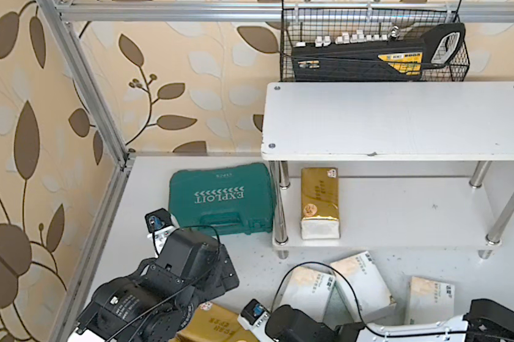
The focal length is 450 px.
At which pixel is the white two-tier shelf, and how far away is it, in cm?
(417, 166), 123.3 cm
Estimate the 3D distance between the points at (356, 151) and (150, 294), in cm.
40.7
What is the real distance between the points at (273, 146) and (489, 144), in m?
0.367
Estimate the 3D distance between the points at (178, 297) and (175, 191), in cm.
61.4
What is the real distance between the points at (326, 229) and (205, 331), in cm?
31.4
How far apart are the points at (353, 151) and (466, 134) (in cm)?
20.3
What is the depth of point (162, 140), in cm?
123.5
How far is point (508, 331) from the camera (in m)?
0.499
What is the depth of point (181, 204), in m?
1.065
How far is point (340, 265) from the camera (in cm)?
95.6
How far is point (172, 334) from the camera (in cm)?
50.6
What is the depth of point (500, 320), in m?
0.518
